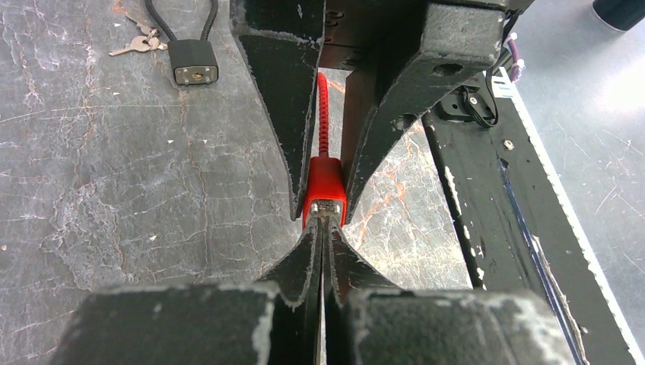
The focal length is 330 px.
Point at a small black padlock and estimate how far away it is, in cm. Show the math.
Position in the image: (193, 62)
Edge pixels: (170, 63), (215, 60)
Size in pixels = √((215 − 170)² + (63 − 60)²) = 45 px
Real size ≈ 3.3 cm
Depth = focal length × real size / size in pixels = 330 × 3.3 / 45 = 24.2 cm
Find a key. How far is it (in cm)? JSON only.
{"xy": [138, 46], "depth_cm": 26.5}
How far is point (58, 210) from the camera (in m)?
0.199
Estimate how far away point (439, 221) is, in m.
0.267
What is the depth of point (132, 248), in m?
0.200
